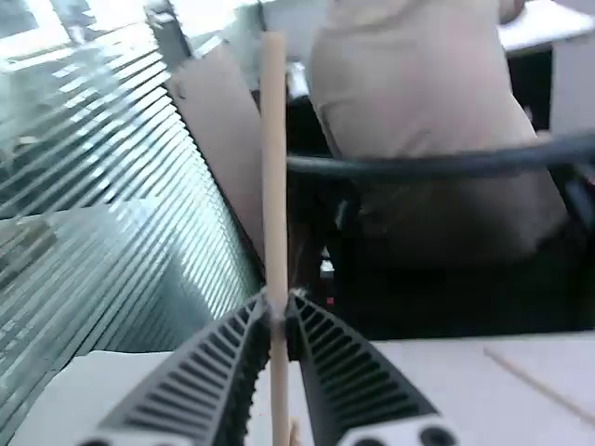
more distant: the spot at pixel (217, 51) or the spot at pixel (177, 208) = The spot at pixel (217, 51)
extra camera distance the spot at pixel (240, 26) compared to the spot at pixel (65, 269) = 94.6 cm
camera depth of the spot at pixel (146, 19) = 100.4 cm
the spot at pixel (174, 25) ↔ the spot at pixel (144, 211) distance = 56.6 cm
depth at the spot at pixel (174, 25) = 111.8 cm
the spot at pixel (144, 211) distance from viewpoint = 84.4 cm
